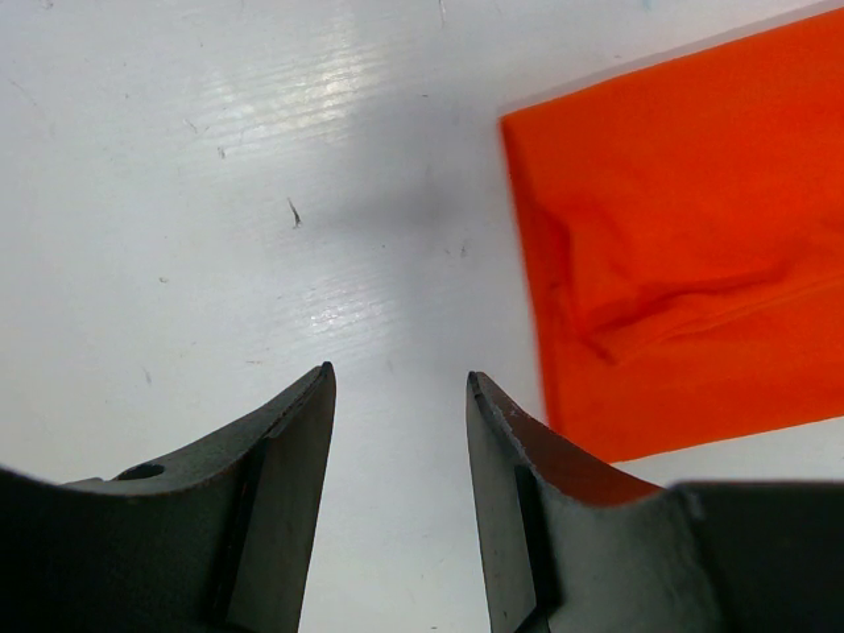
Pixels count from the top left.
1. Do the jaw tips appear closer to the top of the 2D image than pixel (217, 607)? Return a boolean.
true
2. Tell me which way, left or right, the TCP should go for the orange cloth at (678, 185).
right
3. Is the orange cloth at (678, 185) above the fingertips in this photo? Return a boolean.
true
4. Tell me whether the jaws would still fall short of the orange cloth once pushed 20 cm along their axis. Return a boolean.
false
